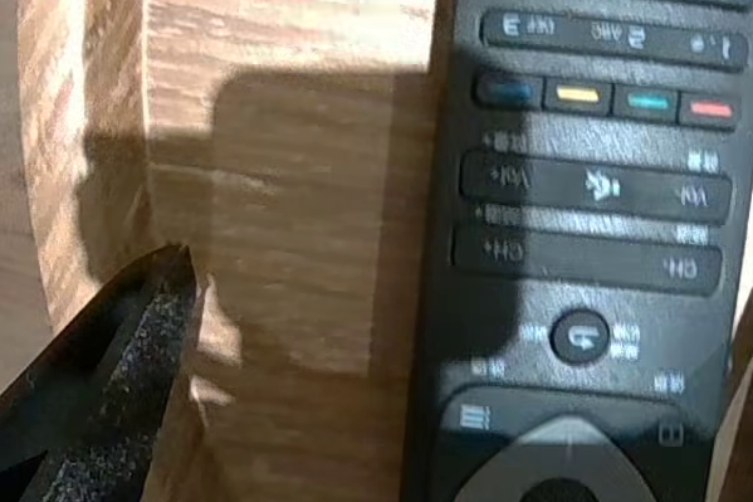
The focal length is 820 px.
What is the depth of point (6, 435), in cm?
8.3
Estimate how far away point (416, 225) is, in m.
0.14
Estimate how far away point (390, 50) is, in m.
0.14
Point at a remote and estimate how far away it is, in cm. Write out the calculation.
Pixel: (610, 1)
Opposite edges: (424, 269), (733, 308)
Span in the image = √((733 - 424)² + (308 - 269)²) = 311 px
Actual span ≈ 4.5 cm
Distance from the camera = focal length · actual span / span in the image = 820 · 4.5 / 311 = 11.9 cm
